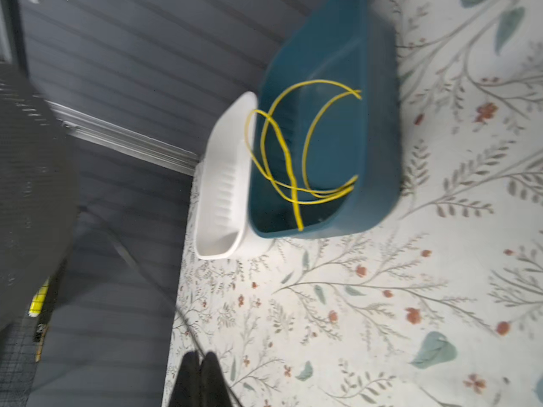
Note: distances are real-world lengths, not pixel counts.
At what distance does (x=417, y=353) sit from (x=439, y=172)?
0.440ft

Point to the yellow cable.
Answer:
(293, 195)

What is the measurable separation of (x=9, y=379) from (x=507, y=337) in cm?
73.7

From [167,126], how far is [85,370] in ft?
1.847

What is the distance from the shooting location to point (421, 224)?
0.272 m

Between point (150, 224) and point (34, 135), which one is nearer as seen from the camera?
point (34, 135)

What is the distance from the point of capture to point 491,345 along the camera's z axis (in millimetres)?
221

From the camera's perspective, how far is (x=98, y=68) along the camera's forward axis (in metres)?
0.507

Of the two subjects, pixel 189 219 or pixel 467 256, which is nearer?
pixel 467 256

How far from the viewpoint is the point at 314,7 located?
43.6 cm

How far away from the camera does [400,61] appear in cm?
32.9

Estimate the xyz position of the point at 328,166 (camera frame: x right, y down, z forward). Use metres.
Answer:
(0.061, -0.041, 0.367)

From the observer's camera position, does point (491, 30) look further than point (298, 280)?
No

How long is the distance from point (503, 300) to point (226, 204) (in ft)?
1.273

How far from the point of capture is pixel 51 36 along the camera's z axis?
43.4cm

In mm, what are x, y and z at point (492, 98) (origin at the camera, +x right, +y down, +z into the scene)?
(155, -72, 257)

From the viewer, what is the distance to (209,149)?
0.536 m

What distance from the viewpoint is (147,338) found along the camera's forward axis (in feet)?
2.123
